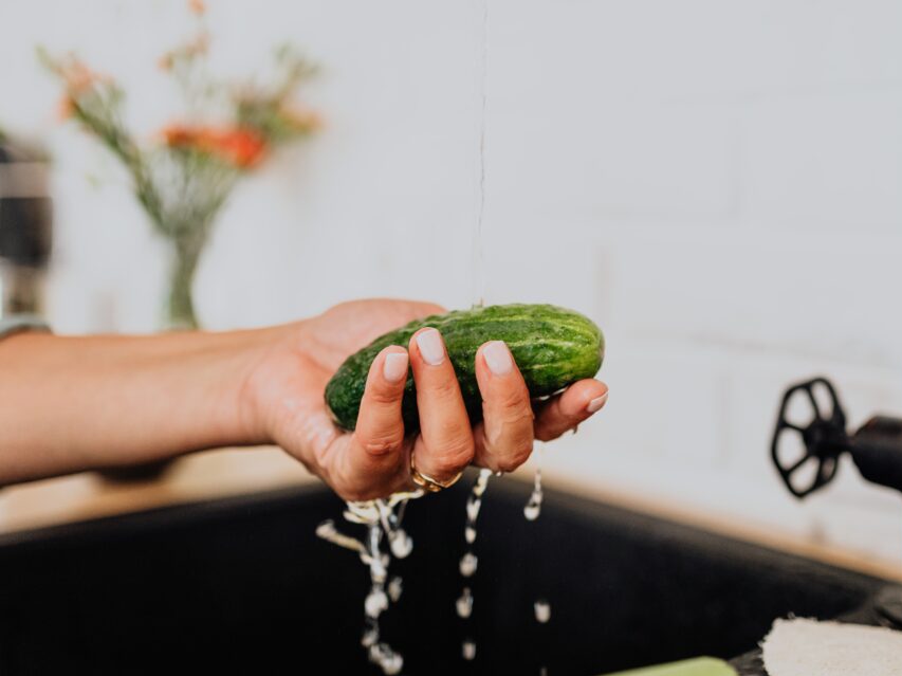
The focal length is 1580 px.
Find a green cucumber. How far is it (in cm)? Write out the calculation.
Pixel: (462, 333)
Edge pixels: (328, 384), (601, 331)
Size in pixels = √((601 − 328)² + (384 − 331)²) = 278 px
True size ≈ 9.9 cm
Distance from the camera = focal length × true size ÷ size in pixels = 1580 × 9.9 ÷ 278 = 56.3 cm
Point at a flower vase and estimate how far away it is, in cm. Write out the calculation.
Pixel: (184, 277)
Edge pixels: (178, 329), (190, 230)
Size in pixels = √((190 − 178)² + (329 − 230)²) = 100 px
True size ≈ 7.7 cm
Distance from the camera = focal length × true size ÷ size in pixels = 1580 × 7.7 ÷ 100 = 121.7 cm
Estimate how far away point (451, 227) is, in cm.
94.3
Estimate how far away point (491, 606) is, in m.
0.808
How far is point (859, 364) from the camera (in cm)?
71.5
